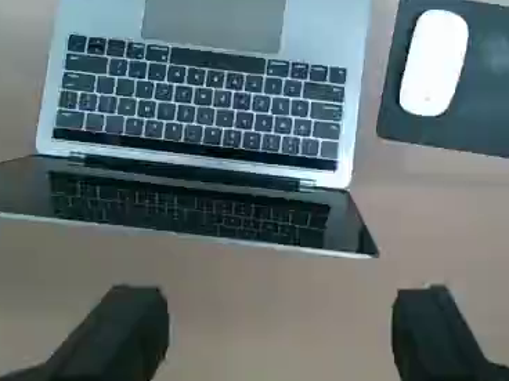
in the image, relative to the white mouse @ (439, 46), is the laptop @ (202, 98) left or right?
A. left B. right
A
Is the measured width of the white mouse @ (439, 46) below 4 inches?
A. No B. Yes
B
